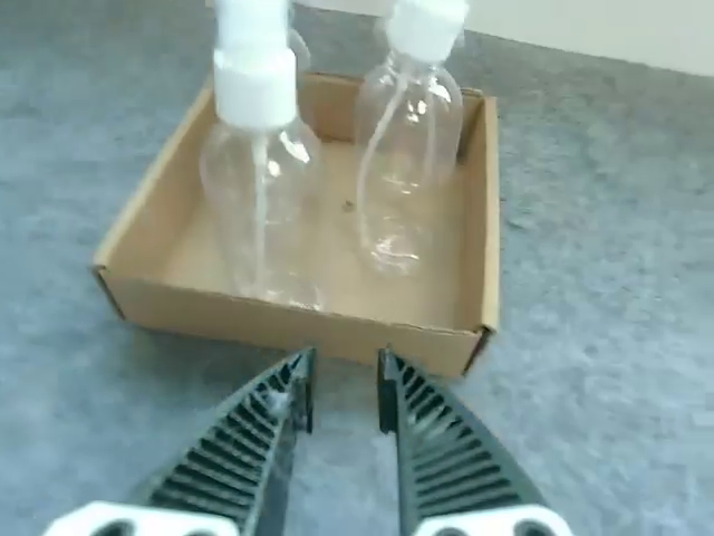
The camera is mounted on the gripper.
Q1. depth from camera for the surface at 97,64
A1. About 350 millimeters.

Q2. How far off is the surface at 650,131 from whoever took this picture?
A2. About 331 millimeters.

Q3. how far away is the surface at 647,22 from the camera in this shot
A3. About 363 millimeters.

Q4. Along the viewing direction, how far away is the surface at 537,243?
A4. About 262 millimeters.

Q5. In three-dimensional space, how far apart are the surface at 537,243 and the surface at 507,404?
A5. About 94 millimeters.

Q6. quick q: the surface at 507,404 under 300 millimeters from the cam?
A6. Yes.

